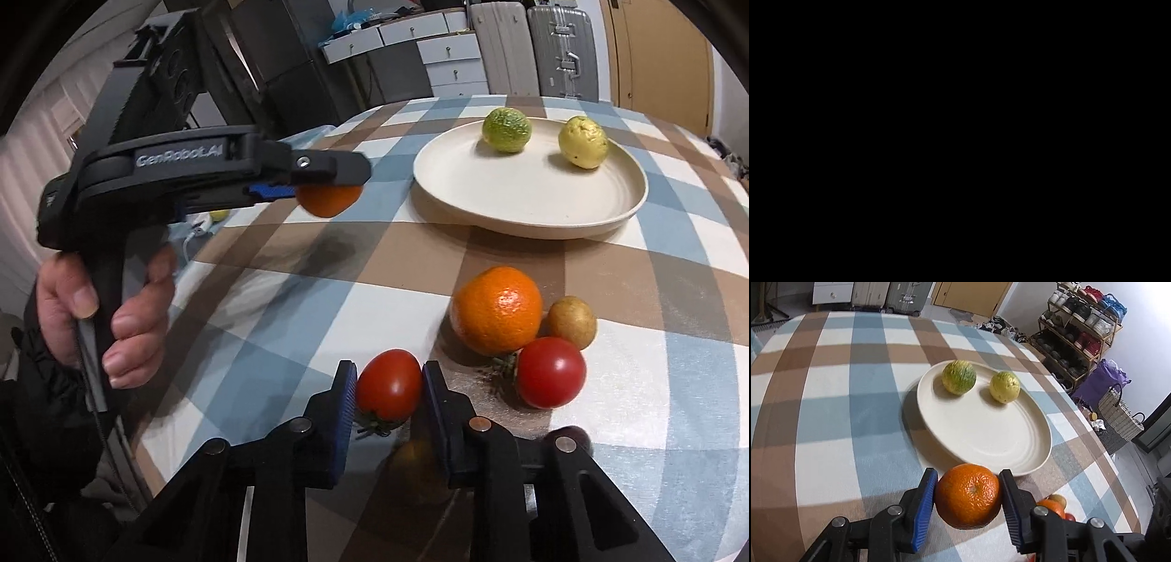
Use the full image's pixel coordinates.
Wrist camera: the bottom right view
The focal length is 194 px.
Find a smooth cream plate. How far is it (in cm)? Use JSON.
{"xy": [992, 443], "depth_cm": 24.5}
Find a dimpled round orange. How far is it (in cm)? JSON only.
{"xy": [968, 500], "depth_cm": 9.3}
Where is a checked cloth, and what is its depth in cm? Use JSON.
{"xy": [825, 427], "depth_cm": 16.6}
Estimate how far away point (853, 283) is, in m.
1.01
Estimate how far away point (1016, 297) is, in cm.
211.4
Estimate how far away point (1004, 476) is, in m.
0.11
